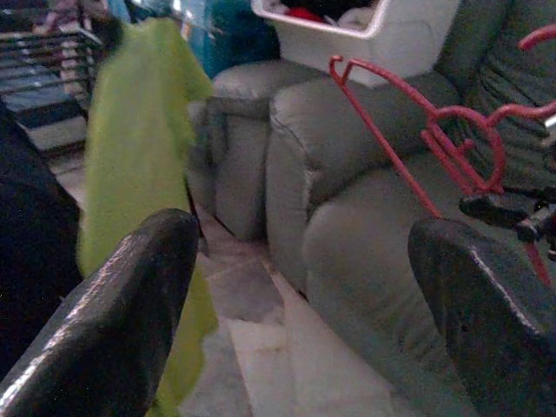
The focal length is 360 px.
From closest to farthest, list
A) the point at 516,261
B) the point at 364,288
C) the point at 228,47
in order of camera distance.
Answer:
1. the point at 516,261
2. the point at 364,288
3. the point at 228,47

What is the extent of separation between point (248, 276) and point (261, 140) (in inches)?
17.09

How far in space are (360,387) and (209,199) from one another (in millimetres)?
639

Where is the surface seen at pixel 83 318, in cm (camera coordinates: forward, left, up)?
(5.7, 3.2, -1.8)

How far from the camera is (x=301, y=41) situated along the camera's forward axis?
2.770 ft

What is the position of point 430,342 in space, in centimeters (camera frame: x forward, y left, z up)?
(58.4, -24.7, -22.5)

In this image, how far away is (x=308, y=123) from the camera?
65.3 cm

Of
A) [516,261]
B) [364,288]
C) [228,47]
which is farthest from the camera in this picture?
[228,47]

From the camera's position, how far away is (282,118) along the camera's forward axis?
26.85 inches

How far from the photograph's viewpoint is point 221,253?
3.567 ft

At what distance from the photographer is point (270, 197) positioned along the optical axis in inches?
33.19

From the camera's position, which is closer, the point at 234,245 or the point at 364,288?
the point at 364,288

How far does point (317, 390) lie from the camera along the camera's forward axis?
2.700 ft

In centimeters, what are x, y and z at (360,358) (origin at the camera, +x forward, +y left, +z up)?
(87.2, -19.5, -37.4)

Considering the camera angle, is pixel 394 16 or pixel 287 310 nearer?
pixel 394 16

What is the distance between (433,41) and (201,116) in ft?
1.845

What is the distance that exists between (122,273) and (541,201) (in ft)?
0.964

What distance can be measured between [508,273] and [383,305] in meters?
0.602

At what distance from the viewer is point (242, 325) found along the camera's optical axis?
921 millimetres

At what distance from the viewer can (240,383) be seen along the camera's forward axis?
813mm

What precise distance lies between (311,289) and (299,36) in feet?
1.969

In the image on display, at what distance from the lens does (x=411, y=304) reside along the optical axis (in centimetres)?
59.0

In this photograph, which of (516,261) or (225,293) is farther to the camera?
(225,293)
